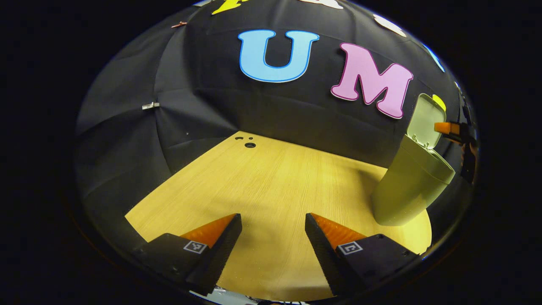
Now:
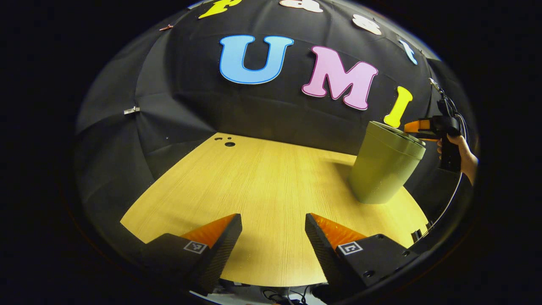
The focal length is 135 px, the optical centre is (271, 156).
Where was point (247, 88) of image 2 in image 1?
[270, 87]
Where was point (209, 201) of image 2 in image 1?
[216, 208]
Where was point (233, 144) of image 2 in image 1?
[254, 145]
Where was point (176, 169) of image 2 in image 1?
[189, 169]
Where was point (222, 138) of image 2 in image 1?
[243, 137]
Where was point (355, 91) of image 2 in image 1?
[389, 96]
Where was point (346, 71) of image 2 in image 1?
[380, 73]
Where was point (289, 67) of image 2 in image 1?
[316, 65]
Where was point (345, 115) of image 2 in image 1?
[377, 122]
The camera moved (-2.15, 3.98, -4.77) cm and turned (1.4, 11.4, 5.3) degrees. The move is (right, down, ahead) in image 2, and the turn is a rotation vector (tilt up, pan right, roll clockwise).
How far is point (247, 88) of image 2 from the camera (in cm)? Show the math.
In image 1: (270, 87)
Lens distortion: too large to triangulate
Estimated depth ≈ 54.7 cm
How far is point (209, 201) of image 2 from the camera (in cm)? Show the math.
In image 1: (216, 208)
Lens distortion: too large to triangulate
Estimated depth ≈ 32.8 cm
